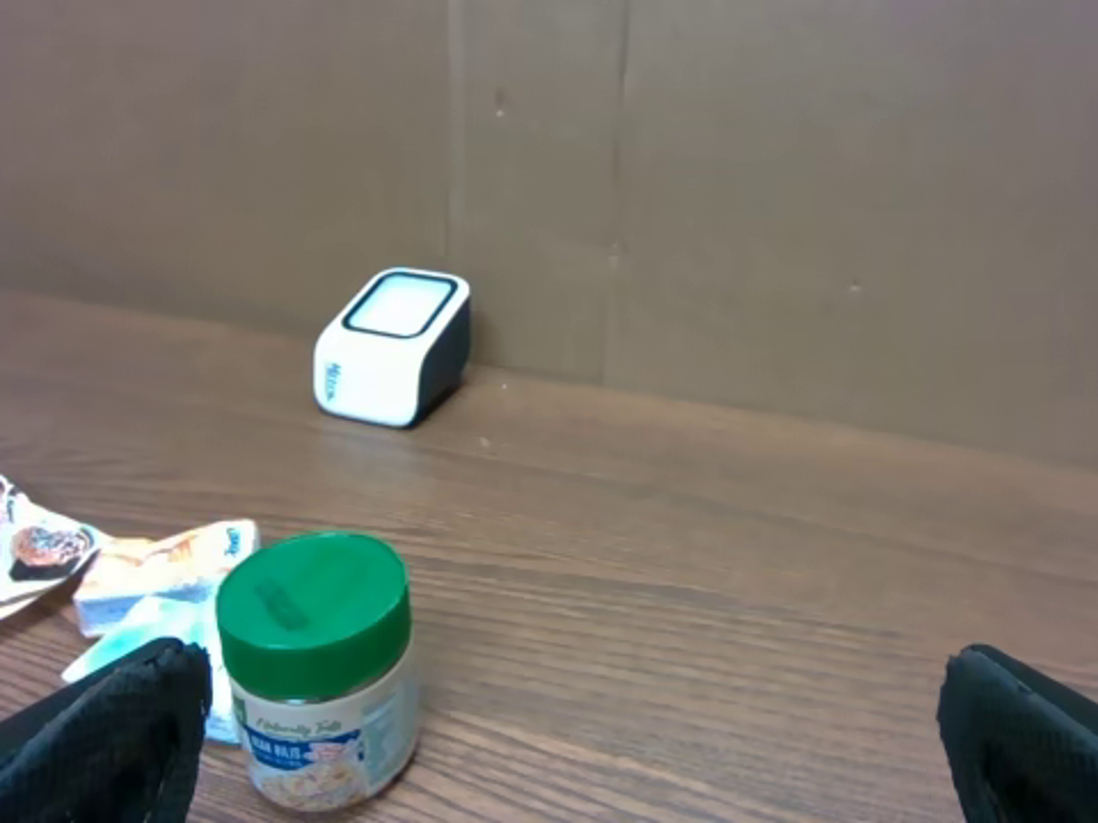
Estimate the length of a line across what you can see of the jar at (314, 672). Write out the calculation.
Physical size ~ 5.9 cm
Edges: (232, 680), (412, 663)
Size in the image = sqrt((412 - 232)**2 + (680 - 663)**2) = 181 px
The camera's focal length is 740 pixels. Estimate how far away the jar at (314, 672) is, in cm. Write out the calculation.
Distance = focal length * physical size / size in the image = 740 * 5.9 / 181 = 24.1 cm
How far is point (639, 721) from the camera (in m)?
0.32
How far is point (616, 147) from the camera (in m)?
0.57
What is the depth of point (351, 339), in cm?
55.2
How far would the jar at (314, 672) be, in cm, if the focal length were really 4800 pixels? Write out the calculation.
Distance = focal length * physical size / size in the image = 4800 * 5.9 / 181 = 156.5 cm
